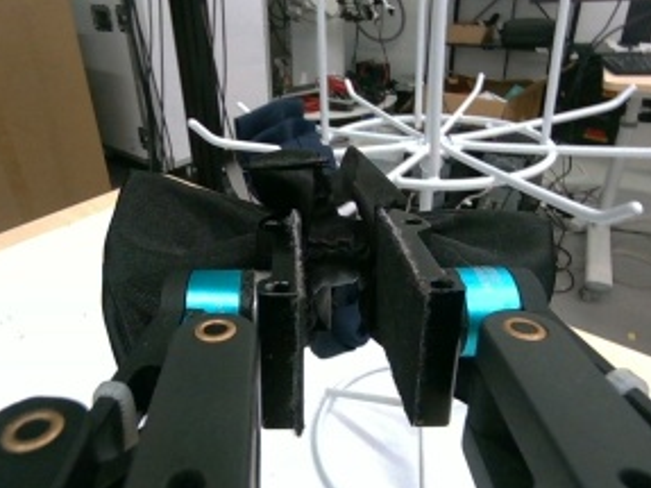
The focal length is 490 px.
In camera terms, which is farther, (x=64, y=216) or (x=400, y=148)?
(x=64, y=216)

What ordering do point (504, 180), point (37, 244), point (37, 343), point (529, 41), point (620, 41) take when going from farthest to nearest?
point (529, 41), point (620, 41), point (37, 244), point (37, 343), point (504, 180)

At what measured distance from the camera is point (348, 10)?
109.37 inches

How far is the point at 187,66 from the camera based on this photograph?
1.334m

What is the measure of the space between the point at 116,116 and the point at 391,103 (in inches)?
63.95

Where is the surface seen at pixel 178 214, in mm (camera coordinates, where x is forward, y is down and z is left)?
(92, -6, 28)

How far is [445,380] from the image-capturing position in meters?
0.078

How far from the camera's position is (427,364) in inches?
3.02

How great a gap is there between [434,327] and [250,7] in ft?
8.432

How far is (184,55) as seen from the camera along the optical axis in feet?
4.345

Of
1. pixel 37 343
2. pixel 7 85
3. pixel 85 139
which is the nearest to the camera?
pixel 37 343

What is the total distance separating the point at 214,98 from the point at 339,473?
127.9 cm

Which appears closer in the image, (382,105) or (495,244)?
(495,244)

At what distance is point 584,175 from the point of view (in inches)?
86.82

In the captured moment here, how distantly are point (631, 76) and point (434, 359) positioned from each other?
4.664 ft

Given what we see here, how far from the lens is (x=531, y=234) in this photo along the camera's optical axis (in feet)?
0.310

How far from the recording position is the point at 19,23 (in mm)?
1614

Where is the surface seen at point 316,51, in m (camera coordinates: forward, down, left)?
(3.003, -1.187, 0.060)

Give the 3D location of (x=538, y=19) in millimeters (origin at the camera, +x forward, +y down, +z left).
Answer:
(2711, -1215, -1145)

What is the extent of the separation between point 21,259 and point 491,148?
522 mm

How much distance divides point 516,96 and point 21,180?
2182 mm

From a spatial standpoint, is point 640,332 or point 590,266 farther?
point 590,266

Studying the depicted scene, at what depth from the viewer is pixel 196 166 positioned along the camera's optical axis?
1.567m
